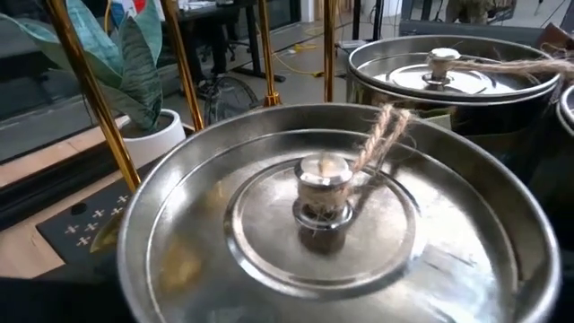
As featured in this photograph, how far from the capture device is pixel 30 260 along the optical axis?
328 mm

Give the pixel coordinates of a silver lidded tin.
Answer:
(324, 215)

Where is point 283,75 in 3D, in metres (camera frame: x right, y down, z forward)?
(-0.097, -0.931, 3.143)

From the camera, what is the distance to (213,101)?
1.516 metres

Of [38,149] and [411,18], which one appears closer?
[38,149]

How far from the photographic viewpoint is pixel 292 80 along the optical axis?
3013mm

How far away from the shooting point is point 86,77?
112 millimetres

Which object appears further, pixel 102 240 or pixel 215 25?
pixel 215 25

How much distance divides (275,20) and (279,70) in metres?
1.456

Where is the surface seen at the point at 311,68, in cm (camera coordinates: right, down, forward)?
(20.7, -102.8, 320.0)

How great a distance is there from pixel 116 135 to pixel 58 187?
1.287 feet

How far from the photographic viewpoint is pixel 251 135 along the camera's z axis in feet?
0.444

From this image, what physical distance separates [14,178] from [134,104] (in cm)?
25.9

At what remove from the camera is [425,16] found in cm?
242.0

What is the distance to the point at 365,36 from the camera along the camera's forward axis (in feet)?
10.836

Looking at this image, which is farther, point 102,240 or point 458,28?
point 458,28

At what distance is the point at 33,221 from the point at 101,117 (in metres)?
0.382

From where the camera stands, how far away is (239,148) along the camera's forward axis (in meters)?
0.132
